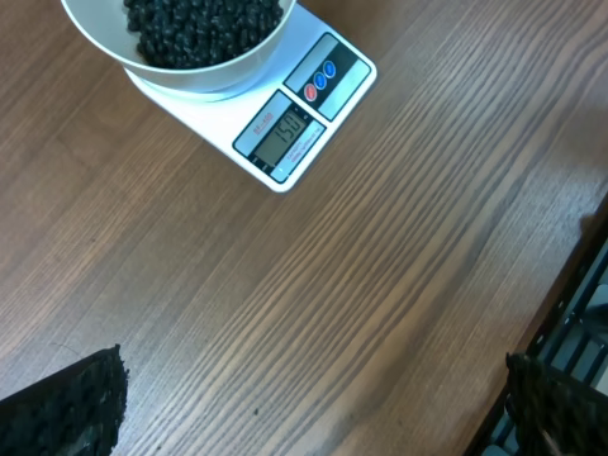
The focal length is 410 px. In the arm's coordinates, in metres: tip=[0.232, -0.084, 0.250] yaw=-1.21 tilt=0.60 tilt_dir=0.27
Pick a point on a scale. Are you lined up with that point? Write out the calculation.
Scale: pixel (271, 119)
Where the gripper would land, going straight down: (303, 311)
Offset right in the image ~ -0.032 m
Offset up in the image ~ 0.164 m
Image right, in the arm's axes = (cos(yaw), sin(yaw)) = (cos(-1.21), sin(-1.21)) = (0.353, -0.936)
Image up, in the arm's axes = (-sin(yaw), cos(yaw)) = (0.936, 0.353)
Move = offset right * image right + offset up * image up = -0.032 * (0.353, -0.936) + 0.164 * (0.936, 0.353) = (0.142, 0.088) m
Goal = tip + move = (0.232, -0.084) + (0.142, 0.088) = (0.374, 0.004) m
Distance to move = sqrt(0.142**2 + 0.088**2) = 0.167 m
Lined up (within 0.02 m)? 0.167 >= 0.02, so no
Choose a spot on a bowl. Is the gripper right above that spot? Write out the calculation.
Bowl: pixel (94, 24)
Where the gripper would land, going straight down: (303, 311)
Offset right in the image ~ -0.153 m
Offset up in the image ~ 0.202 m
Image right, in the arm's axes = (cos(yaw), sin(yaw)) = (cos(-1.21), sin(-1.21)) = (0.353, -0.936)
Image up, in the arm's axes = (-sin(yaw), cos(yaw)) = (0.936, 0.353)
Move = offset right * image right + offset up * image up = -0.153 * (0.353, -0.936) + 0.202 * (0.936, 0.353) = (0.135, 0.215) m
Goal = tip + move = (0.232, -0.084) + (0.135, 0.215) = (0.367, 0.131) m
Distance to move = sqrt(0.135**2 + 0.215**2) = 0.254 m
Lined up (within 0.02 m)? 0.254 >= 0.02, so no
